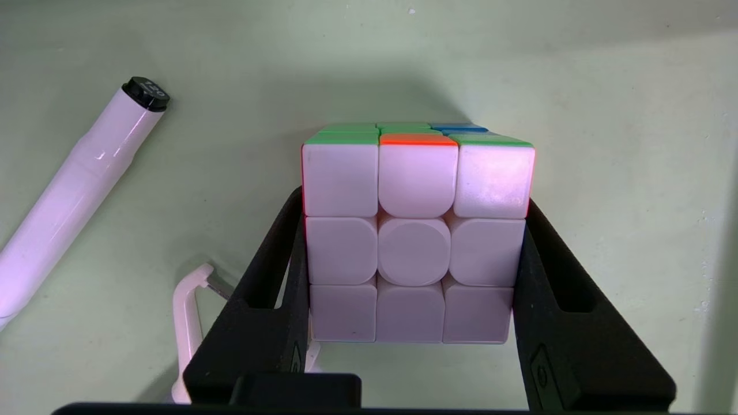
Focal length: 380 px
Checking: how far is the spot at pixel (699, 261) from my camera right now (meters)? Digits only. 0.157
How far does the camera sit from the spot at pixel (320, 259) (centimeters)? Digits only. 10.5
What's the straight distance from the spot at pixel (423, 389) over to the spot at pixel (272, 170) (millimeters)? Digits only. 124
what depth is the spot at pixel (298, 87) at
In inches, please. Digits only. 5.4
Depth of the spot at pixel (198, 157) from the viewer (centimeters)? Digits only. 14.5
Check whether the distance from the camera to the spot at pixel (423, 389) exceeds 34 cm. nope
